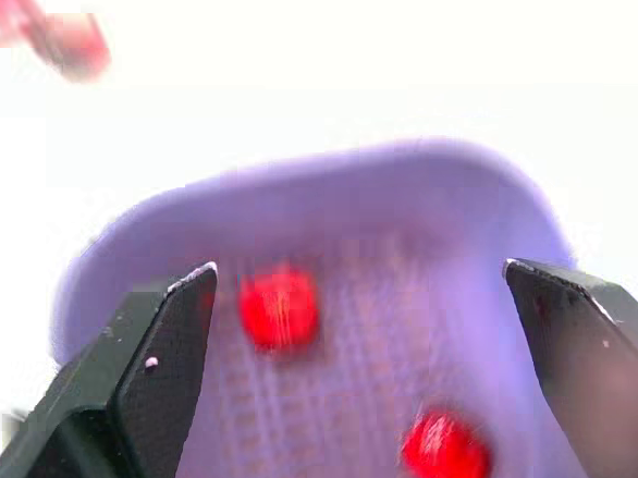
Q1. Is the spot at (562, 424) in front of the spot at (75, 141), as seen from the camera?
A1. Yes

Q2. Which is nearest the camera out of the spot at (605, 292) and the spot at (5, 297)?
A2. The spot at (605, 292)

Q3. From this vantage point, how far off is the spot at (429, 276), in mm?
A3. 169 millimetres

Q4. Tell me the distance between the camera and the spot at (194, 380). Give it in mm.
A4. 82 millimetres

